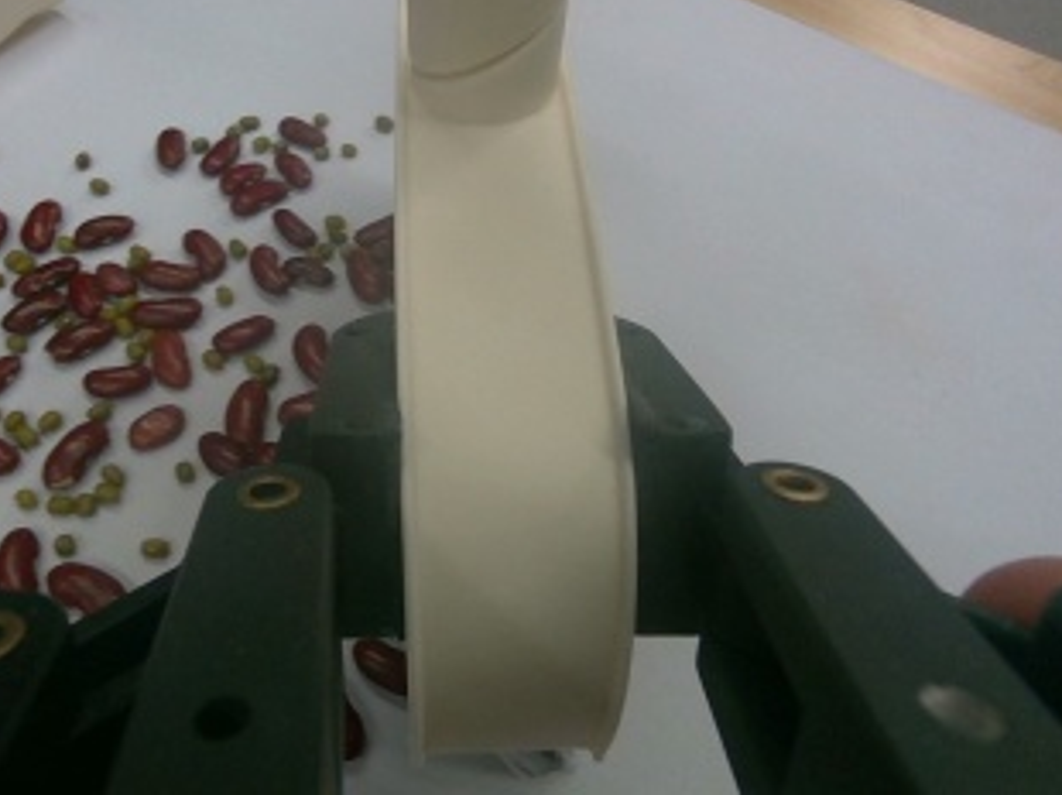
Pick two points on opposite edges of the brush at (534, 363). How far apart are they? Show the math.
Actual size ≈ 2.5 cm
Edges: (397, 368), (616, 361)
Size in the image = √((616 - 397)² + (368 - 361)²) = 219 px
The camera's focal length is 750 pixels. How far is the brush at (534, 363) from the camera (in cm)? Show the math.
Depth = focal length · actual size / size in the image = 750 · 2.5 / 219 = 8.6 cm
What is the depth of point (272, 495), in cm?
7.6
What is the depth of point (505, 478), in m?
0.08
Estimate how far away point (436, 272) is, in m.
0.09
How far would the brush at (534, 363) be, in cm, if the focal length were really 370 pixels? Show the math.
Depth = focal length · actual size / size in the image = 370 · 2.5 / 219 = 4.2 cm
